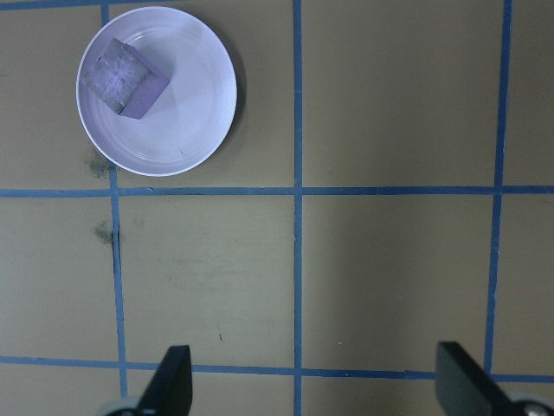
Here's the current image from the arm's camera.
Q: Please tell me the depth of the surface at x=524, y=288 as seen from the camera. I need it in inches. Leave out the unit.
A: 19.3
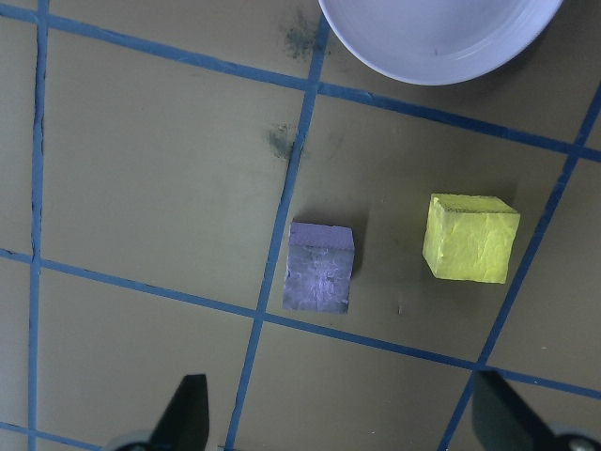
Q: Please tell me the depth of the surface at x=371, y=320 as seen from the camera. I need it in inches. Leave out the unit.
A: 17.8
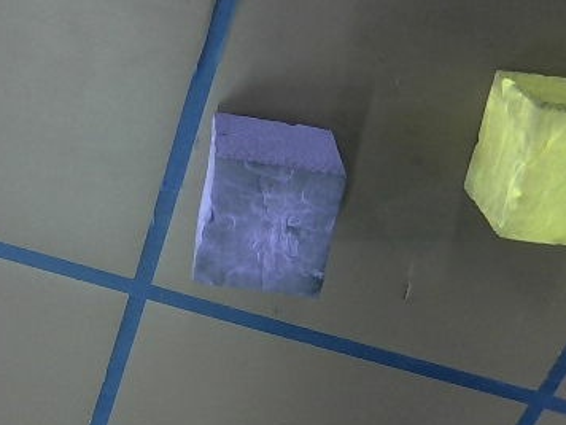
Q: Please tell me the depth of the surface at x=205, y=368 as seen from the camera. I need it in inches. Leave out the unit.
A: 16.7
